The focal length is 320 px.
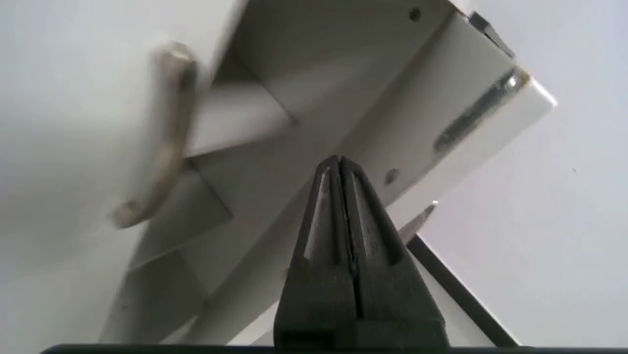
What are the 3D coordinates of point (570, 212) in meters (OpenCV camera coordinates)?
(0.604, 0.071, 0.729)

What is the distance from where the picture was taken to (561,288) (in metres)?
0.771

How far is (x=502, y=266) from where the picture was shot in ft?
2.715

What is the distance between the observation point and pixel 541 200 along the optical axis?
0.763 m

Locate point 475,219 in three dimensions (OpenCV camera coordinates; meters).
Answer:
(0.429, 0.098, 0.826)

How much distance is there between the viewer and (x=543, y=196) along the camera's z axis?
2.486 feet

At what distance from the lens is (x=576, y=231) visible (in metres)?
0.722

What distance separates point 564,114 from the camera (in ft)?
2.192

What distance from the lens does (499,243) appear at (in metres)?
0.812

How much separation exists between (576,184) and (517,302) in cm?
34.6

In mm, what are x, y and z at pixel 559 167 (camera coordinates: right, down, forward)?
(561, -33, 707)

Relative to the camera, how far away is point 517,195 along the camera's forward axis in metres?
0.765

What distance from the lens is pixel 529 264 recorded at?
2.617 ft
